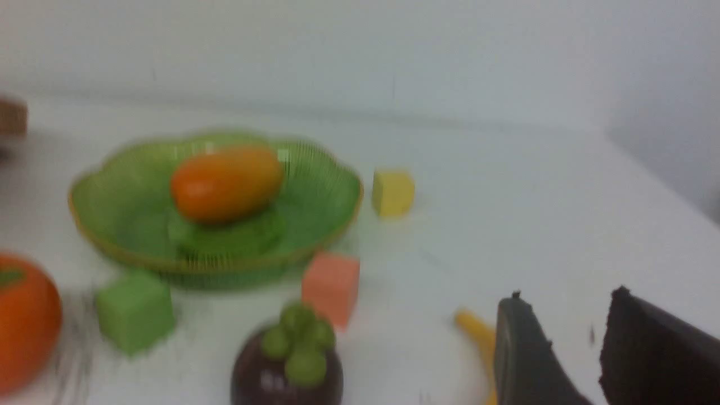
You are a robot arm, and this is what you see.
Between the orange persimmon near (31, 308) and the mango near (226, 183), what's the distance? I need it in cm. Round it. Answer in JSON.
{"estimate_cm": 19}
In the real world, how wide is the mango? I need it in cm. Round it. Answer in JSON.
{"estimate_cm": 7}
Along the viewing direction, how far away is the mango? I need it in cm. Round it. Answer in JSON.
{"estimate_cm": 45}
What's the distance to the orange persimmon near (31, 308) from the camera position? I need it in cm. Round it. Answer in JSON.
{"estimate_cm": 30}
